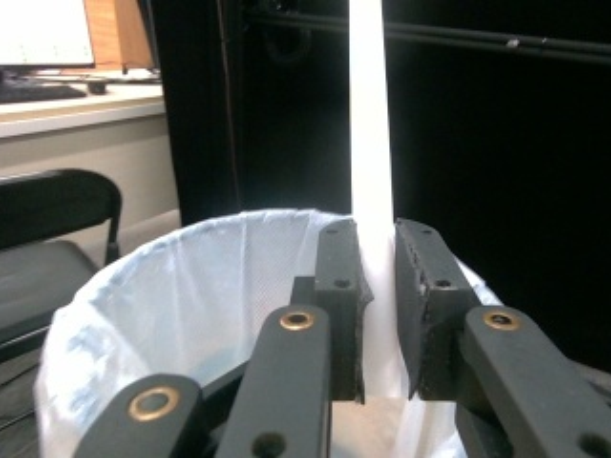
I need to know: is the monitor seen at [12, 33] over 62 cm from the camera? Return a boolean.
True
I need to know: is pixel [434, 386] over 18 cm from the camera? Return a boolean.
False
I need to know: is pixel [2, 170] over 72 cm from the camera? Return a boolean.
True
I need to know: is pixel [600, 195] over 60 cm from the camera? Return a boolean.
True
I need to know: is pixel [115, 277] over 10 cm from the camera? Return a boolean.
True
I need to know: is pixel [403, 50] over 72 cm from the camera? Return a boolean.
True
